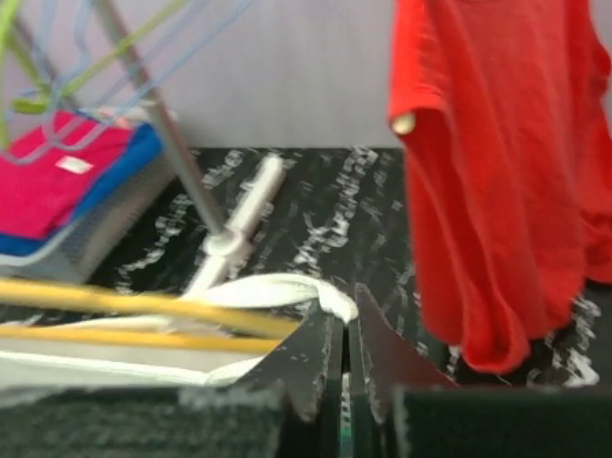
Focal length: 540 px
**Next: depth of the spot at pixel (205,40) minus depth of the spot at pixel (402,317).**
18.2 centimetres.

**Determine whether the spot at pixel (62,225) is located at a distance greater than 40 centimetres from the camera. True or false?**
True.

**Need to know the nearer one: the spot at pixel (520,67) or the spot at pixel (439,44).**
The spot at pixel (439,44).

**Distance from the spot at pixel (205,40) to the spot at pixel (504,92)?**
55.4 centimetres.

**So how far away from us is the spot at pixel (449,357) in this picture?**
56.5 centimetres.

